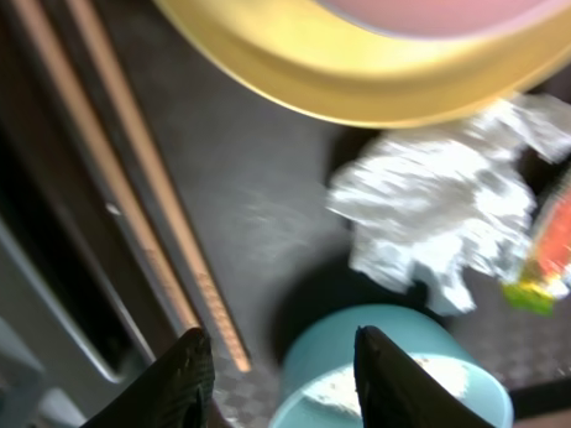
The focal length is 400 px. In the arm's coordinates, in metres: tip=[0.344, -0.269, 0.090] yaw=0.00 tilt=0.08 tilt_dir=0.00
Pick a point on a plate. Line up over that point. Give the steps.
Plate: pixel (351, 76)
Spot straight below the gripper: (261, 189)
Offset right in the picture ≈ 0.034 m
Offset up in the picture ≈ 0.050 m
Picture right, in the arm's axes = (cos(yaw), sin(yaw)) = (cos(0.00), sin(0.00)) = (1.000, 0.000)
Picture up, in the arm's axes = (-sin(yaw), cos(yaw)) = (0.000, 1.000)
Move = offset right × picture right + offset up × picture up = 0.034 × (1.000, 0.000) + 0.050 × (0.000, 1.000) = (0.034, 0.050) m
Goal = tip + move = (0.344, -0.269) + (0.034, 0.050) = (0.378, -0.219) m
Distance to move = √(0.034² + 0.050²) = 0.060 m
Lined up before the move (within 0.02 m)? 0.060 ≥ 0.02, so no
